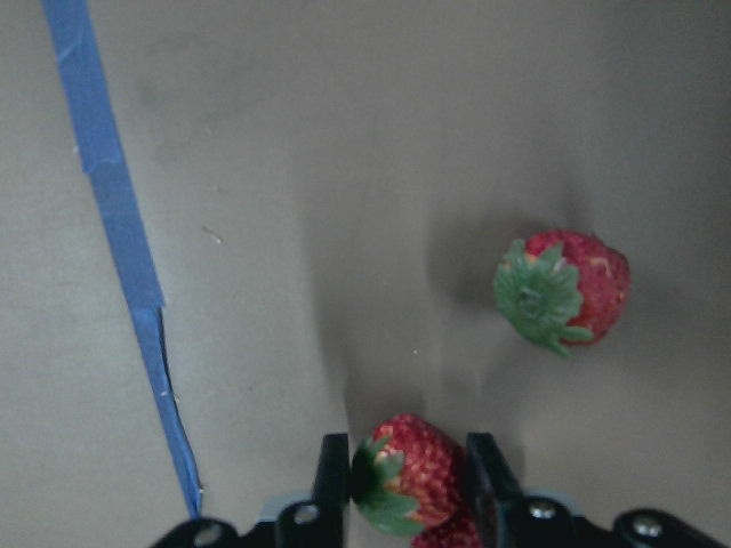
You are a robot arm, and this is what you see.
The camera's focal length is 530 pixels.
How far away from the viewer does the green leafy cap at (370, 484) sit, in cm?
Somewhere near 14.2 cm.
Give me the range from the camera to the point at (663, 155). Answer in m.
0.146 m or so.
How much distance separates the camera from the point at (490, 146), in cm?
14.1 cm from the camera.
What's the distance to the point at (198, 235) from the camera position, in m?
The camera is 0.142 m from the point at (198, 235).
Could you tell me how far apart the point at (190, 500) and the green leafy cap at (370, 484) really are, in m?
About 0.064 m, straight-line.
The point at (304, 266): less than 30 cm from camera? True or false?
true
